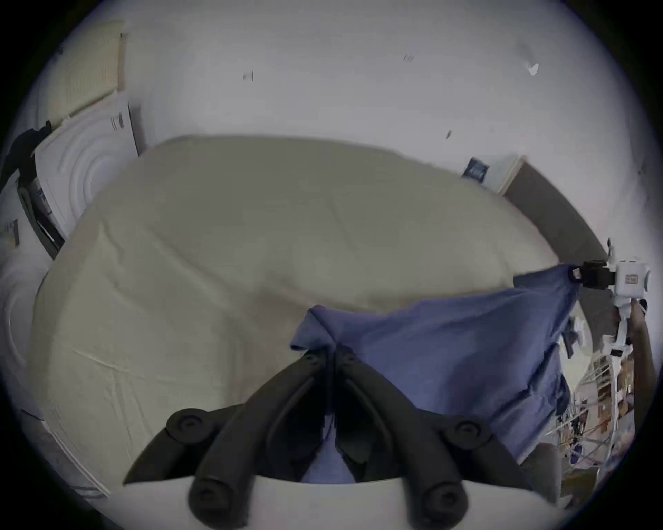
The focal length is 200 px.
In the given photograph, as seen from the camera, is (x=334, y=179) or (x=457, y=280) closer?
(x=457, y=280)

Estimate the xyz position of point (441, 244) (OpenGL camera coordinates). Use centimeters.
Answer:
(23.8, 4.8, -38.4)

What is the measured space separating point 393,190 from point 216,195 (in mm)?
447

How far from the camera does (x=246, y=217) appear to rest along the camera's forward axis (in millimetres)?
319

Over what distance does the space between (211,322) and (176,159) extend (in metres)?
0.625

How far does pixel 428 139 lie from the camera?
757mm

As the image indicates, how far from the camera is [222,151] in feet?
1.705

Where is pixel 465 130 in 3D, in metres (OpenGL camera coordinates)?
(0.690, 0.699, -0.694)

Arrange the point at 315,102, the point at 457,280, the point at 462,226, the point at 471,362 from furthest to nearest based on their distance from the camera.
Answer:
the point at 315,102 → the point at 462,226 → the point at 457,280 → the point at 471,362

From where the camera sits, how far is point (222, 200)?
340mm

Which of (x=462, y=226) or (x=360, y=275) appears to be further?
(x=462, y=226)

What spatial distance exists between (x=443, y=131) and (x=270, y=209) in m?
0.948

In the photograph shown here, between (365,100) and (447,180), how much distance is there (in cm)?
51.6

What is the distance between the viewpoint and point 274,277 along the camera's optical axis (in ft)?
0.837

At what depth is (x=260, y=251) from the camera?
278mm

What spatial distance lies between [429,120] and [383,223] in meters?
0.757

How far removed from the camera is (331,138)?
0.757 m

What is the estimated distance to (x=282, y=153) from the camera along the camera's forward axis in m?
0.559

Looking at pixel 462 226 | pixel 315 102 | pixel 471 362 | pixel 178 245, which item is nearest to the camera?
pixel 471 362

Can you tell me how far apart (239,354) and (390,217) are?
37.3 cm

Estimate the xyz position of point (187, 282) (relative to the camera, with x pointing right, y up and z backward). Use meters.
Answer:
(-0.198, -0.023, -0.221)

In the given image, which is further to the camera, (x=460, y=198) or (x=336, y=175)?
(x=460, y=198)

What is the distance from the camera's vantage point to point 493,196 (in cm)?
89.8
